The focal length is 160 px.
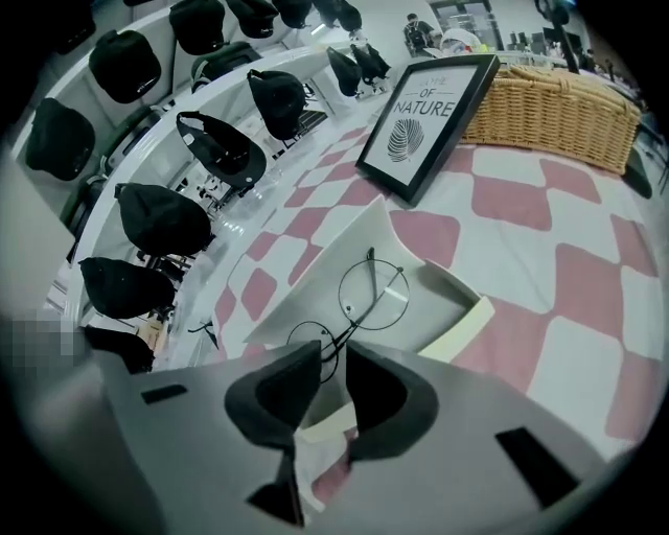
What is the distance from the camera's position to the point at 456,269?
10.6 centimetres

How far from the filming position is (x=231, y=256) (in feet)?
1.192

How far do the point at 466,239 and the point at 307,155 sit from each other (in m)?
0.572

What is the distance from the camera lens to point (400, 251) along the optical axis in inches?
5.25

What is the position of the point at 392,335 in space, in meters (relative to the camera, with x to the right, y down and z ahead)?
(0.044, 0.054, 0.110)

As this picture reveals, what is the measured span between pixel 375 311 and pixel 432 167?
0.147 m

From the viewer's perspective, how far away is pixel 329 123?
2.486 feet

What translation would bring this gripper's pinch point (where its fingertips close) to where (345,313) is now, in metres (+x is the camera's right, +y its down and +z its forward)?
(0.017, -0.010, 0.027)

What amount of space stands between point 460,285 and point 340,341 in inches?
4.07

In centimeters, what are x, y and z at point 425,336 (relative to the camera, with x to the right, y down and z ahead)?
(6.5, 5.1, 9.7)

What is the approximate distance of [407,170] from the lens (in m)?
0.152

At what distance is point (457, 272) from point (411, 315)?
0.163 feet

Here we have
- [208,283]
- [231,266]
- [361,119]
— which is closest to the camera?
[231,266]

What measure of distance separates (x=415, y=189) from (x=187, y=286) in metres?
0.833

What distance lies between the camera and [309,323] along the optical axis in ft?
0.455

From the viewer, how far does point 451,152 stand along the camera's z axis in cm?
11.4

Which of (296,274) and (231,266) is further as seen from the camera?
(231,266)

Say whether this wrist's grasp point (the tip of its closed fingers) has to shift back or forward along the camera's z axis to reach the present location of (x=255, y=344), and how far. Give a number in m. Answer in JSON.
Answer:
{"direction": "forward", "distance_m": 0.070}

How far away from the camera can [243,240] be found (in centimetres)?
37.4

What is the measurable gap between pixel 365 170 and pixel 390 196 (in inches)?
2.95

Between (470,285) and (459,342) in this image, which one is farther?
(470,285)

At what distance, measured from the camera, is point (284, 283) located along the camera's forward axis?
0.668 feet

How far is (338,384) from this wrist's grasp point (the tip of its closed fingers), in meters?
0.046

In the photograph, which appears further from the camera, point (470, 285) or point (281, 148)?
point (281, 148)

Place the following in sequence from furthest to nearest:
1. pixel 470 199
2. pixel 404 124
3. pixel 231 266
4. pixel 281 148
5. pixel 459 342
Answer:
1. pixel 281 148
2. pixel 231 266
3. pixel 404 124
4. pixel 470 199
5. pixel 459 342

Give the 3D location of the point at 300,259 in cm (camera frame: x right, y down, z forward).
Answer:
(-4.5, -0.7, 21.1)

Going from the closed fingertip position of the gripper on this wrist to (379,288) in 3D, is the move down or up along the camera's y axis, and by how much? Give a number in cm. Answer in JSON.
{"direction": "up", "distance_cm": 3.3}
